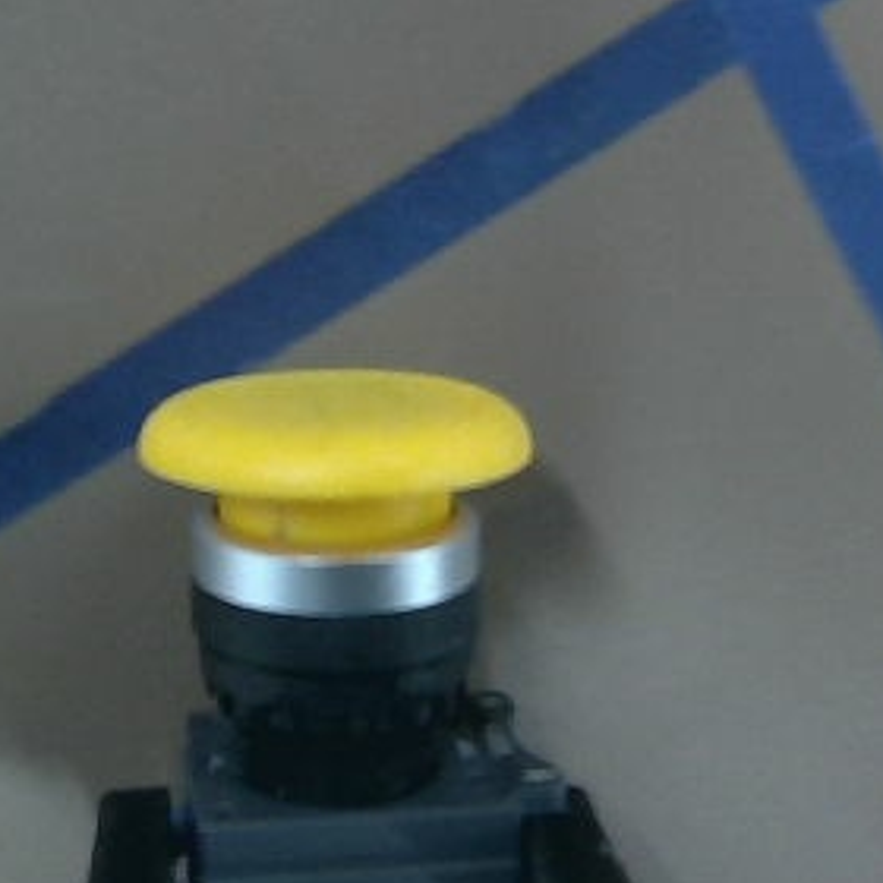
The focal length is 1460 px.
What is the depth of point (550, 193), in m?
0.17
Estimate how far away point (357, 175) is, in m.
0.17
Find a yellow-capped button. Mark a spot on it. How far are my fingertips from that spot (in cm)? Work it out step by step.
Where the fingertips would meet: at (339, 877), depth: about 16.0 cm
Yellow-capped button: at (320, 458), depth: about 14.1 cm
Ahead = object depth - fingertip depth = 14.1 - 16.0 = -1.9 cm
Right of the fingertips: about -0.3 cm
Down from the fingertips: about -4.7 cm
Total distance = sqrt(ahead^2 + right^2 + down^2) = sqrt((-1.9)^2 + (-0.3)^2 + (-4.7)^2) = 5.1 cm
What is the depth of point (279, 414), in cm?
14.8
